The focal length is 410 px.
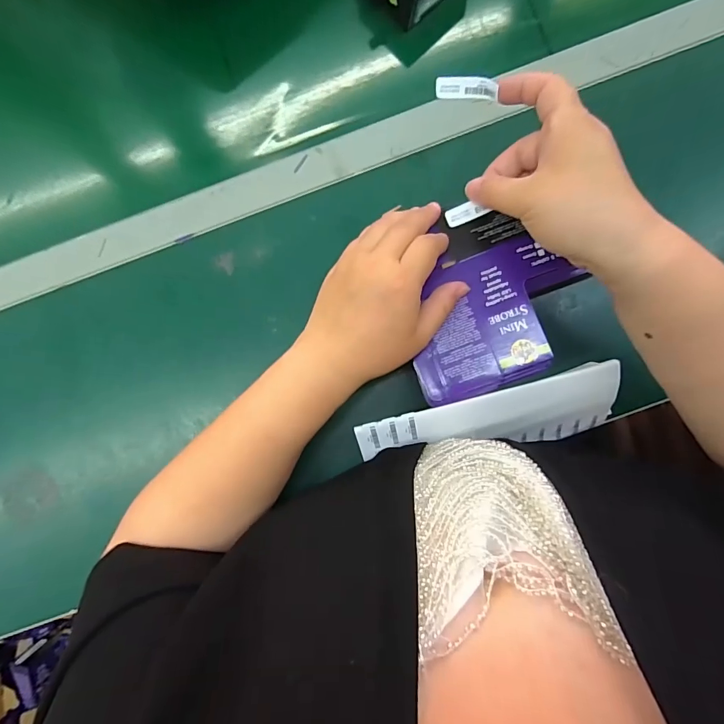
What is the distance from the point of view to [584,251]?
0.814 feet

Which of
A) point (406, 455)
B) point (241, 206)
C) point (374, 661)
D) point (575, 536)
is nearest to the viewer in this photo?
point (374, 661)

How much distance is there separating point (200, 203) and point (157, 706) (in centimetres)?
37.9

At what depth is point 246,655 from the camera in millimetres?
192

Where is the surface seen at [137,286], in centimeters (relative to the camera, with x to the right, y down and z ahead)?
(-22.0, -7.3, 39.8)

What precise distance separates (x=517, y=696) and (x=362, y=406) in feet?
0.802

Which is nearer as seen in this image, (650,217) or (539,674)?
(539,674)

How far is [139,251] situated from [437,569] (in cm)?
38.7

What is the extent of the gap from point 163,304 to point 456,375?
0.286 metres

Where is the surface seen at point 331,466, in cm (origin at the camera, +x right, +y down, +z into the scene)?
(-2.9, 9.9, 38.4)

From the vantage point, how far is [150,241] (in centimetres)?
39.9

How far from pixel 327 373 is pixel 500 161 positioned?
0.195m

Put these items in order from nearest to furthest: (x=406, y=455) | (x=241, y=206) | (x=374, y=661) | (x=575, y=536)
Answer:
(x=374, y=661) < (x=575, y=536) < (x=406, y=455) < (x=241, y=206)

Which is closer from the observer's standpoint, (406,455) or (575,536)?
(575,536)

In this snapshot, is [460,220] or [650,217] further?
[460,220]

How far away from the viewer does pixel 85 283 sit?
398mm

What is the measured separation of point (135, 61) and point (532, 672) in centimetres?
81.4

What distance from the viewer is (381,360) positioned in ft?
0.946

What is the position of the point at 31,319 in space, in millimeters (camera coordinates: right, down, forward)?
(-324, -42, 399)

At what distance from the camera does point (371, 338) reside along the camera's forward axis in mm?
279

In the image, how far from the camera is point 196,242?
0.397m

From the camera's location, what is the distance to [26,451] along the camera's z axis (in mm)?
398

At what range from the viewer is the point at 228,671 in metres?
0.184
